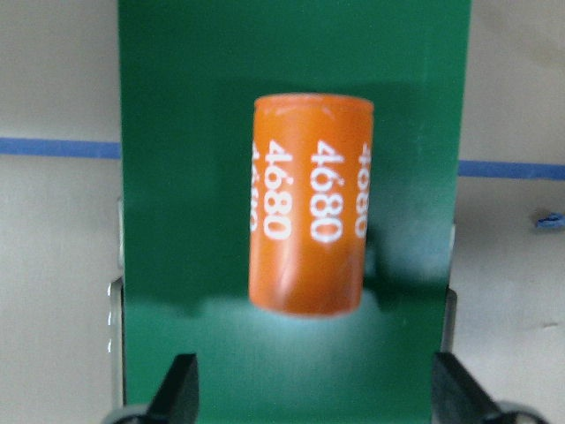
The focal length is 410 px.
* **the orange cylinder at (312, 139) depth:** 141 millimeters
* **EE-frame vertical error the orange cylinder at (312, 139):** Up 85 millimeters
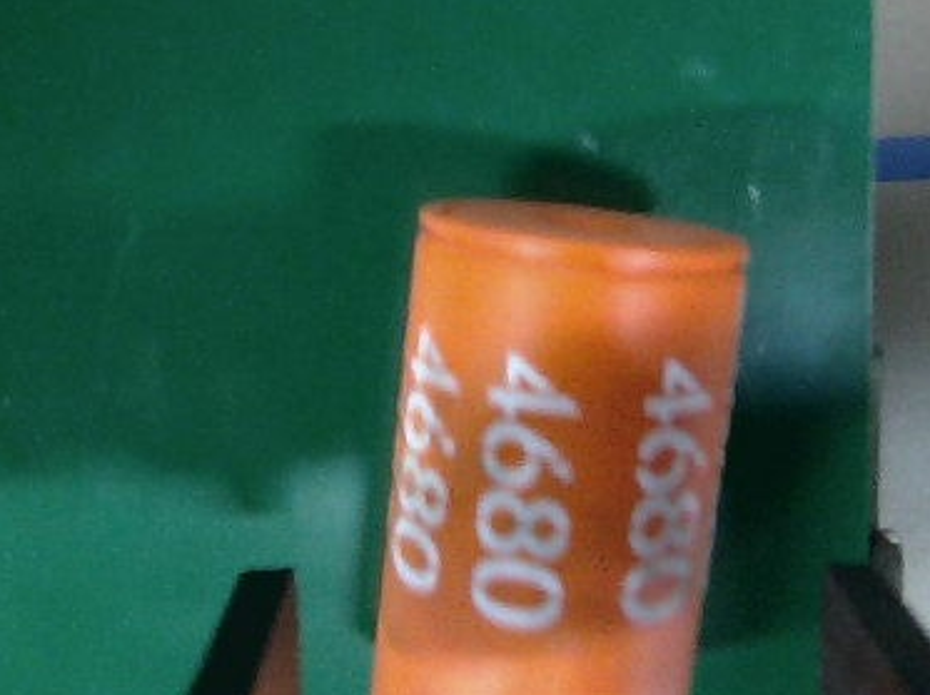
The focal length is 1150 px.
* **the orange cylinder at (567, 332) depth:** 145 millimeters
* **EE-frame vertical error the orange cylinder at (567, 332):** Up 42 millimeters
